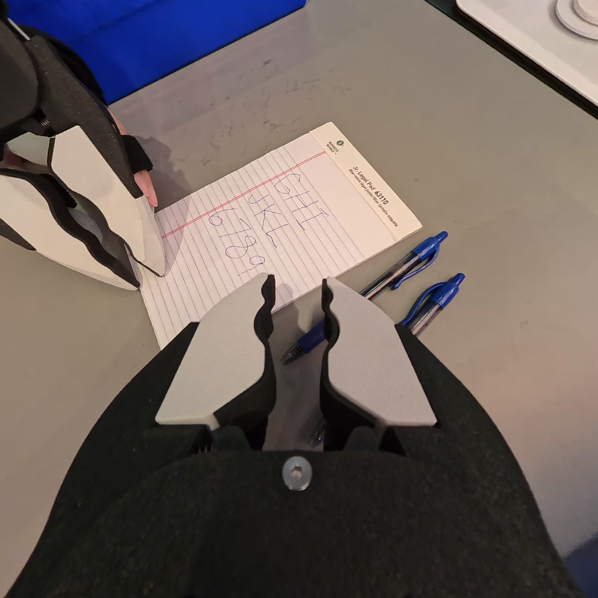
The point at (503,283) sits 6.5 in from the camera.
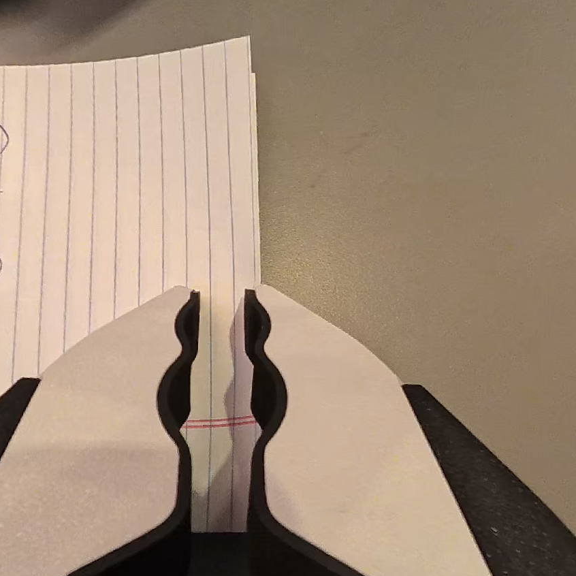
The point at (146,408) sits 3.4 in from the camera.
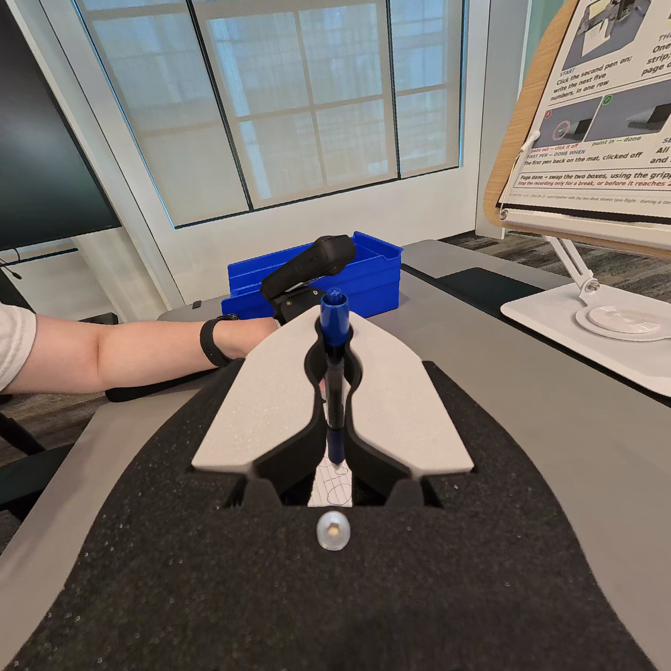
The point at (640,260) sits 81.3 in from the camera.
